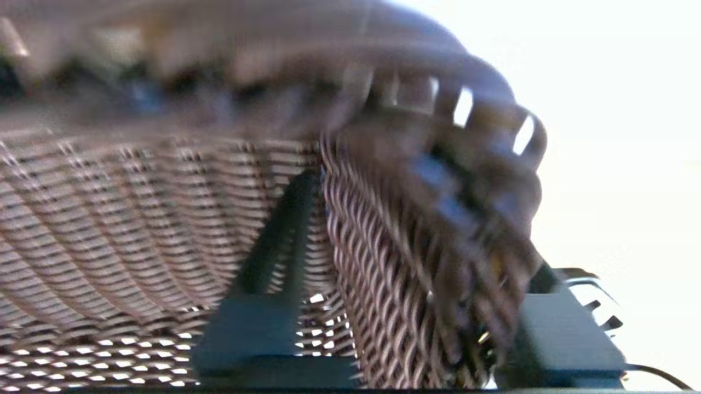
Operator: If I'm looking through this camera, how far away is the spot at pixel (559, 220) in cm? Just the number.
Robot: 22.7
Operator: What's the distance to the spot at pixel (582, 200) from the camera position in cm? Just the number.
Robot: 22.0
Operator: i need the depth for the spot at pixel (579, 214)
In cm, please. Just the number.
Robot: 22.6
